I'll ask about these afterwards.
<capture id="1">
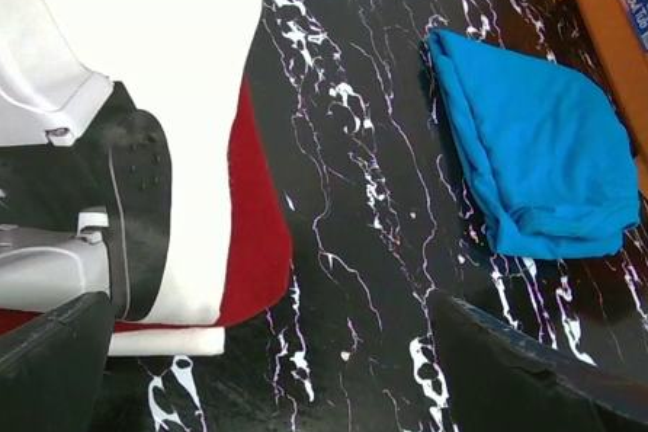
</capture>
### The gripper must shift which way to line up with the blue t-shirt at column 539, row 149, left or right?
Right

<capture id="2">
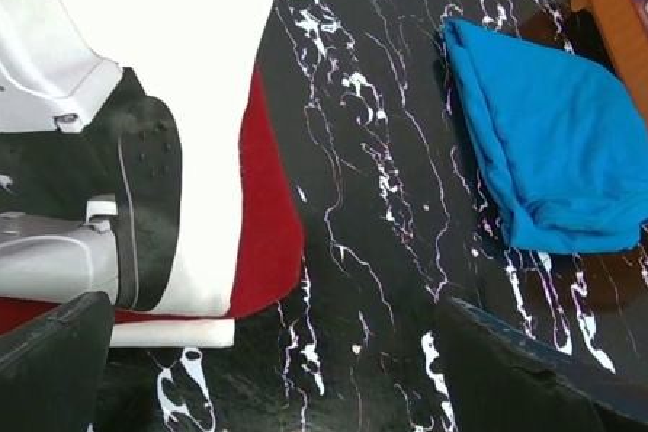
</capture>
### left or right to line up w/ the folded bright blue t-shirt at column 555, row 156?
Right

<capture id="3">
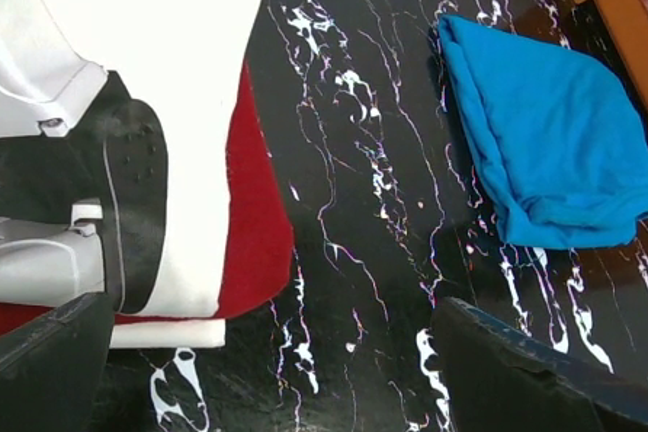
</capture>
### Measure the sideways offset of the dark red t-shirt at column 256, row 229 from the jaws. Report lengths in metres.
Left: 0.008 metres

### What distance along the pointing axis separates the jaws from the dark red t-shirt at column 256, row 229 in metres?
0.066 metres

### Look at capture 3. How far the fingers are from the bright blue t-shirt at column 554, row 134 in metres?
0.395 metres

